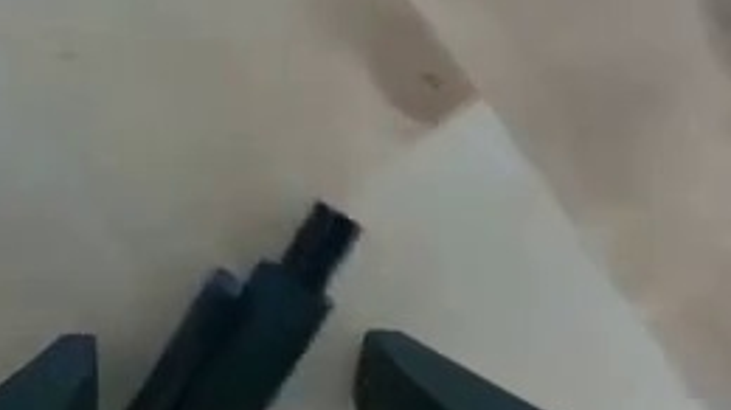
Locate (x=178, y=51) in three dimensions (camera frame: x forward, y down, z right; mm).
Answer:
(102, -17, -21)

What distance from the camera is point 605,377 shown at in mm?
119

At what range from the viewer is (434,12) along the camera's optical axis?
109 millimetres

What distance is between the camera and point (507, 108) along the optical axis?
0.112 metres

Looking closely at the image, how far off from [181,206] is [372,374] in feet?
0.095

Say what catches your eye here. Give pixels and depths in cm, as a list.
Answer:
- dark pen (260, 321): 10.4 cm

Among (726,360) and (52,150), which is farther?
(726,360)

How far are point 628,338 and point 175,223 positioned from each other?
0.056m

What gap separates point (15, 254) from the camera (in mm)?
100

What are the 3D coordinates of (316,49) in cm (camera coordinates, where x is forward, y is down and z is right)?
(10.6, -1.8, -0.6)

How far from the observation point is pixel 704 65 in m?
0.118

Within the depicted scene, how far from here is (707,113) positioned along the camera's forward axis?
0.118m

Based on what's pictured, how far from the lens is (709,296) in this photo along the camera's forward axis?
121 mm

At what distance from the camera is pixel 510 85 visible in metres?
0.112

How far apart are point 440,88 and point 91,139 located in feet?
0.133

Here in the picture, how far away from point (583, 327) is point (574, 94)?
2.8cm
